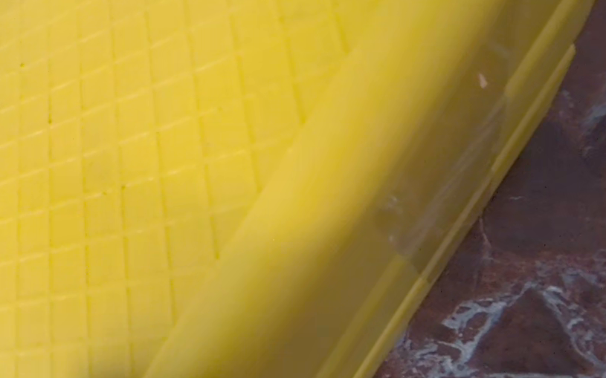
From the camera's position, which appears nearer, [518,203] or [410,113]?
[410,113]

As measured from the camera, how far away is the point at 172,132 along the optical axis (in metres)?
0.112

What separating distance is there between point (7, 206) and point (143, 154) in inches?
1.75

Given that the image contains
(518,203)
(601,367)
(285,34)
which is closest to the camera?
(285,34)

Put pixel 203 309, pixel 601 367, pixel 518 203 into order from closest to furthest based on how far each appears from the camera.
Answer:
pixel 203 309 < pixel 601 367 < pixel 518 203

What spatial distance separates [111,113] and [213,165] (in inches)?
1.27

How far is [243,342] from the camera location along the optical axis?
0.083 meters

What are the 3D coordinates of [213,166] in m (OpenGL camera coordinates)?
(-0.019, 0.004, -0.108)

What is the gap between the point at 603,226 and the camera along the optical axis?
0.310 metres

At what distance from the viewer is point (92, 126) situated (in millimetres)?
118

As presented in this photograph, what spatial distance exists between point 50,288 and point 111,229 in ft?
0.070

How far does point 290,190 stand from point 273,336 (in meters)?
0.022

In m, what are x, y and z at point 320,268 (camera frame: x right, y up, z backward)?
(0.002, -0.012, -0.087)

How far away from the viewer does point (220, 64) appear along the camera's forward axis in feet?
0.367

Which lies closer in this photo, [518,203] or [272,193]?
[272,193]

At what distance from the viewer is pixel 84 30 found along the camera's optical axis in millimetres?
126

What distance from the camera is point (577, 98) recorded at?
1.091 ft

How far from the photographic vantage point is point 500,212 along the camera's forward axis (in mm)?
319

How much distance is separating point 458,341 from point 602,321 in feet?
0.198

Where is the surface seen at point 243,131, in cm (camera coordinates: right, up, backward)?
(-1.3, 1.1, -10.7)

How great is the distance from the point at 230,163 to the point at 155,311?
33 mm

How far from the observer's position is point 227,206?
0.105 metres
